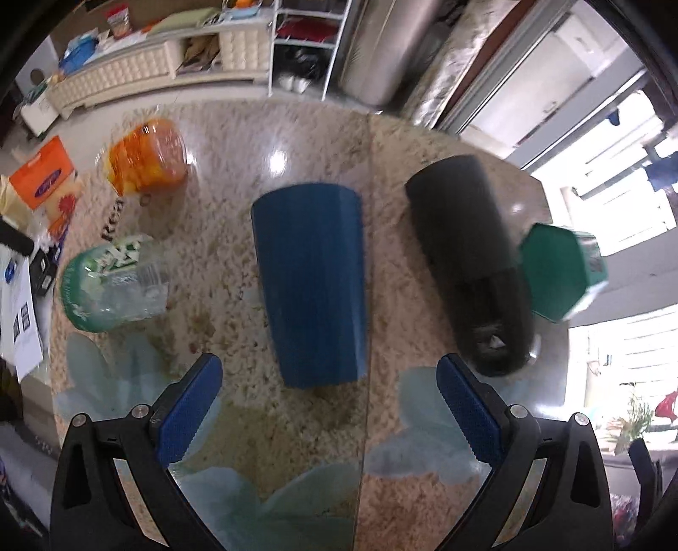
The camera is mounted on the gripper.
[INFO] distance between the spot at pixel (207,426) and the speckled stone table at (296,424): 69 millimetres
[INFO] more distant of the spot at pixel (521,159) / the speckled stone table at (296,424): The spot at pixel (521,159)
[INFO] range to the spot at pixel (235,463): 154 millimetres
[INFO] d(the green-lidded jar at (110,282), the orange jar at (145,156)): 106 millimetres
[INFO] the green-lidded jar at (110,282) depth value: 127 millimetres
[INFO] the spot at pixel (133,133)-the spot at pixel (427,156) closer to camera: The spot at pixel (133,133)
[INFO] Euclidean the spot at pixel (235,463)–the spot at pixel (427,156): 346 millimetres
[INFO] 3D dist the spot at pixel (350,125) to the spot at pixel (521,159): 1009 millimetres
